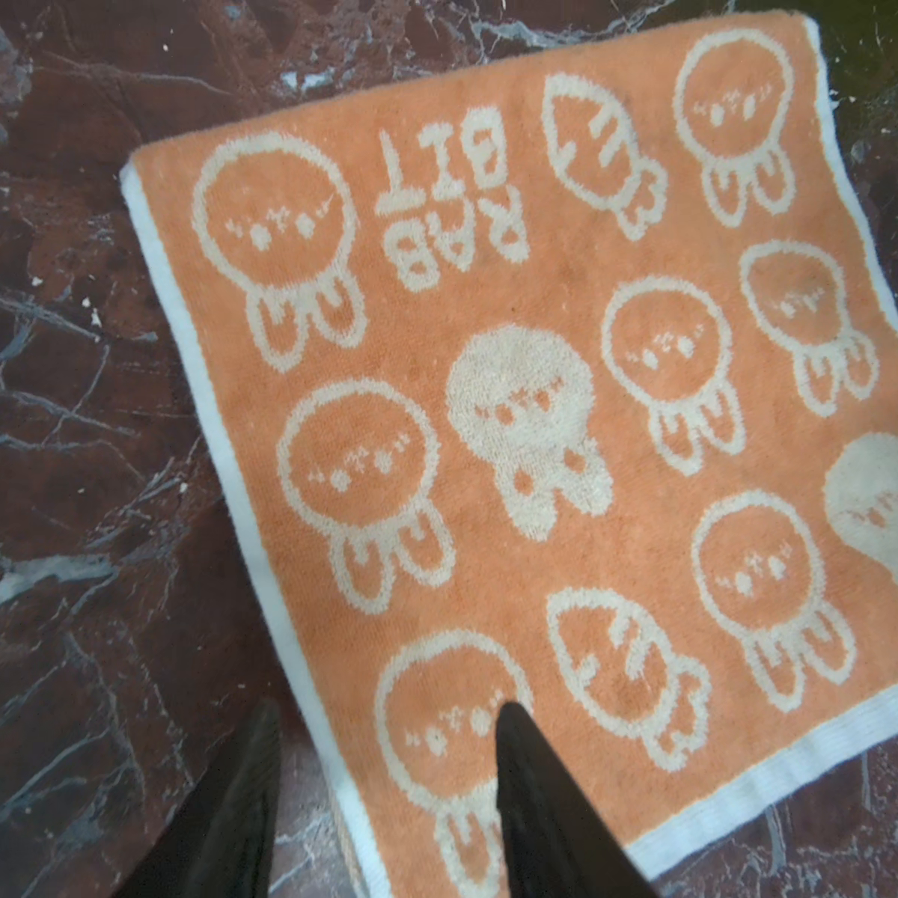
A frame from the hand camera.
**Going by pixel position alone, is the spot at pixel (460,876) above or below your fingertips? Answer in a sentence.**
In the frame, the spot at pixel (460,876) is below the fingertips.

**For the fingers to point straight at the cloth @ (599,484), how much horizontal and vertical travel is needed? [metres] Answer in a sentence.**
Before approaching the cloth, the arm must first move 0.071 m right and 0.002 m up.

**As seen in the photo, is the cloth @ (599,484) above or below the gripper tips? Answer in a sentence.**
The cloth @ (599,484) appears above the gripper tips in the photo.

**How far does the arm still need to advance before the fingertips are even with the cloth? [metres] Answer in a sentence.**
The gripper's remaining advance to be level with the cloth is 0.083 m.

